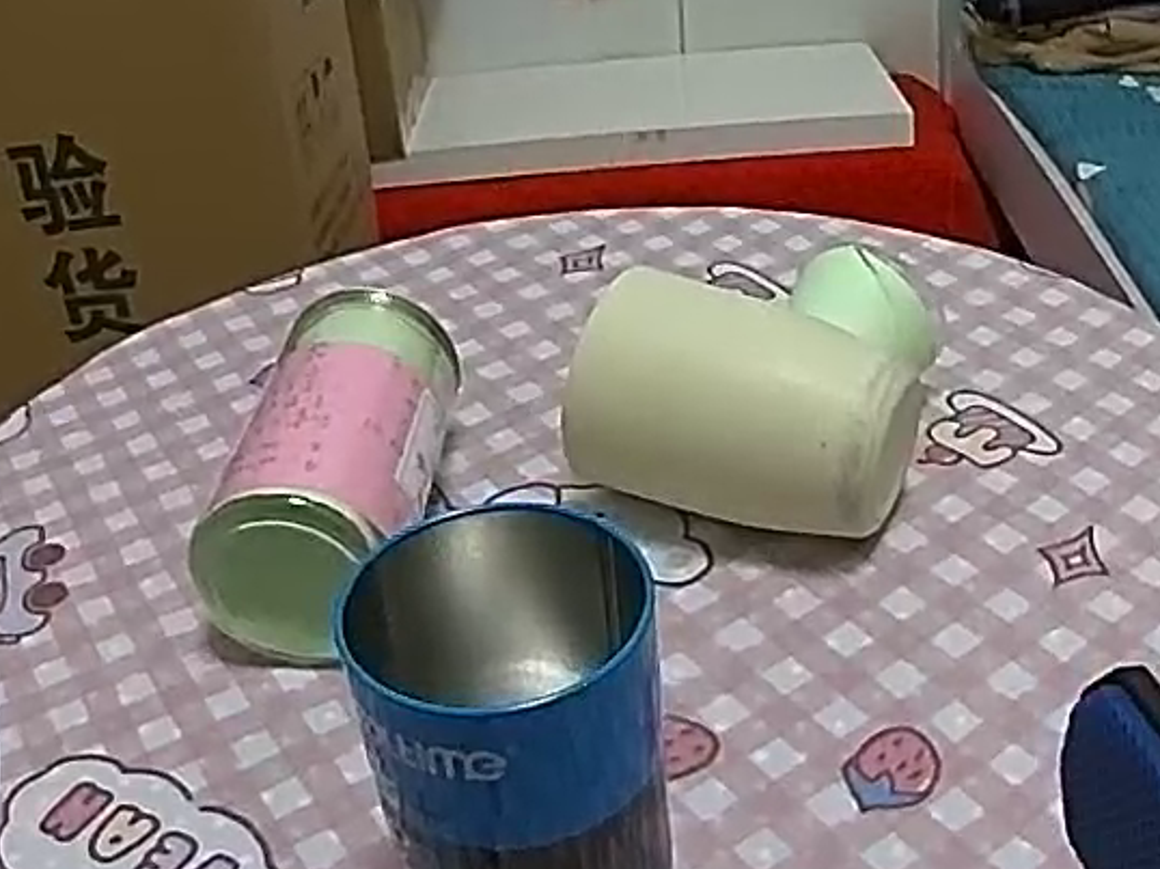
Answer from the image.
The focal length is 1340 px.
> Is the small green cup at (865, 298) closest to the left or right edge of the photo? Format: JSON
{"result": "right"}
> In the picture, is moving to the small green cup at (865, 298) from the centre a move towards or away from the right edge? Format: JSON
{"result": "towards"}
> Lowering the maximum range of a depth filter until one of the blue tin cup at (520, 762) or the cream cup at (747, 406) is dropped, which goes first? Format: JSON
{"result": "the cream cup"}
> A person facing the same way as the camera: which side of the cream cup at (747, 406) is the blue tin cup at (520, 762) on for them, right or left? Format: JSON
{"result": "left"}
